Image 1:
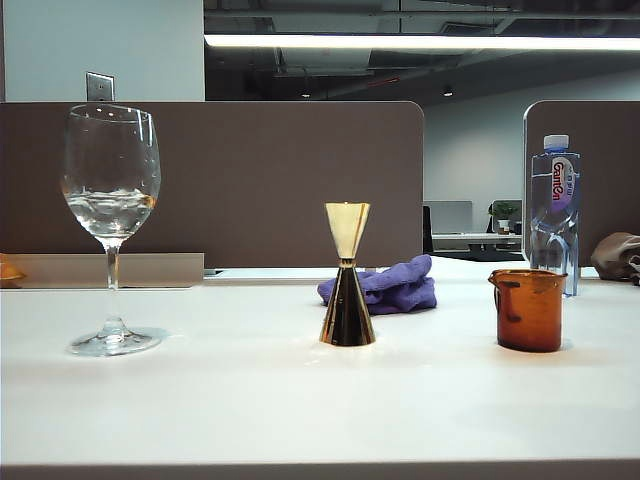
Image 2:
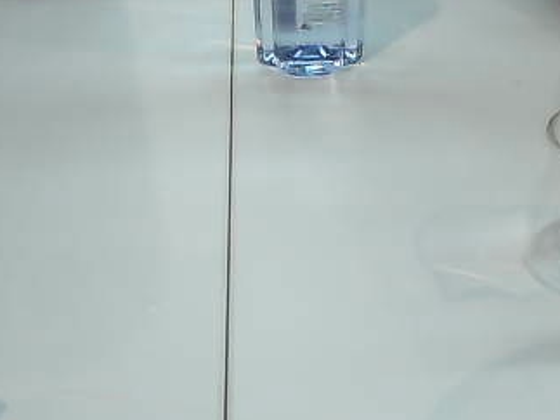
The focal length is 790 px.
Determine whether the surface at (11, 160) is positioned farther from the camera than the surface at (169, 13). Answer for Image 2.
no
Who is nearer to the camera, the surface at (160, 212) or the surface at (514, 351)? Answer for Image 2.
the surface at (514, 351)
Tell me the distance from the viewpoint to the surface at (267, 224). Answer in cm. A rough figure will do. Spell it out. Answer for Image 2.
thirty-four centimetres
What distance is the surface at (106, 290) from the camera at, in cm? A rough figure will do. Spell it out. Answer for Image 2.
thirty centimetres
